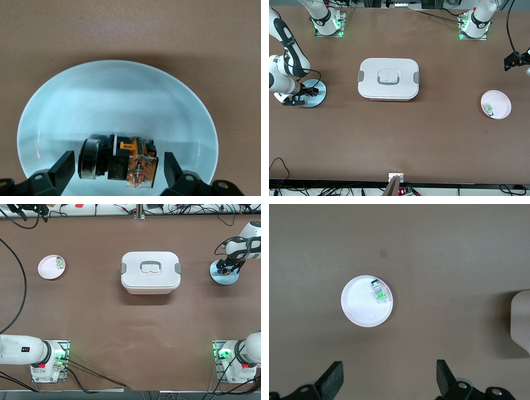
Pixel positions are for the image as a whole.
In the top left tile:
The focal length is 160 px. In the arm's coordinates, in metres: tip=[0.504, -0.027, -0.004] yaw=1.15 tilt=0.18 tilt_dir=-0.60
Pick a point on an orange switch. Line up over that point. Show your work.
Orange switch: pixel (122, 161)
Spot straight below the gripper: (121, 156)
Gap right in the image ~ 0.004 m
Gap up in the image ~ 0.016 m (measured in the arm's xy plane; from this camera angle, the point appears below the landing spot)
Image right, in the arm's axes = (cos(yaw), sin(yaw)) = (cos(1.15), sin(1.15)) = (0.408, 0.913)
Image up, in the arm's axes = (-sin(yaw), cos(yaw)) = (-0.913, 0.408)
Move = gap right * image right + gap up * image up = 0.004 * (0.408, 0.913) + 0.016 * (-0.913, 0.408) = (-0.013, 0.010) m
Target = tip + move = (0.504, -0.027) + (-0.013, 0.010) = (0.491, -0.017) m
Distance to move = sqrt((-0.013)**2 + 0.010**2) = 0.016 m
Already lined up (within 0.02 m)? 0.016 < 0.02, so yes
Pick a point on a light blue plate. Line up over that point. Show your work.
Light blue plate: pixel (118, 93)
Spot straight below the gripper: (121, 156)
Gap right in the image ~ 0.000 m
Gap up in the image ~ 0.067 m
Image right, in the arm's axes = (cos(yaw), sin(yaw)) = (cos(1.15), sin(1.15)) = (0.408, 0.913)
Image up, in the arm's axes = (-sin(yaw), cos(yaw)) = (-0.913, 0.408)
Move = gap right * image right + gap up * image up = 0.000 * (0.408, 0.913) + 0.067 * (-0.913, 0.408) = (-0.061, 0.027) m
Target = tip + move = (0.504, -0.027) + (-0.061, 0.027) = (0.443, 0.000) m
Distance to move = sqrt((-0.061)**2 + 0.027**2) = 0.067 m
Already lined up (within 0.02 m)? 0.067 >= 0.02, so no
